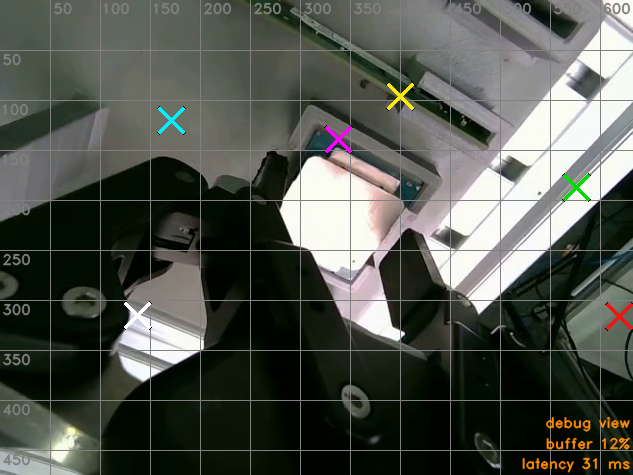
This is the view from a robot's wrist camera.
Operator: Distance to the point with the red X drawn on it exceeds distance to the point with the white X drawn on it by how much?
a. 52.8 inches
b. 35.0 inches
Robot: b.
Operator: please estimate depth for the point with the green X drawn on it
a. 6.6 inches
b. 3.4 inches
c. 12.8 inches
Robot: a.
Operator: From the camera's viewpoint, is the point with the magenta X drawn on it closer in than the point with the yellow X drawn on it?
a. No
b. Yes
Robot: a.
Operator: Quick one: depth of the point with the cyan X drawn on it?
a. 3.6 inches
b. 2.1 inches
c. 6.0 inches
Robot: c.
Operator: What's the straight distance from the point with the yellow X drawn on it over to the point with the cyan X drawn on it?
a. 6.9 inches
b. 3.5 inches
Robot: b.
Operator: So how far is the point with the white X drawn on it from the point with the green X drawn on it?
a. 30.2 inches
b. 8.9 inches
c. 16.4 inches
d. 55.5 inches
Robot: b.
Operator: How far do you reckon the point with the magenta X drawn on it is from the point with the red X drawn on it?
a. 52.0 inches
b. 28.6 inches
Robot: a.
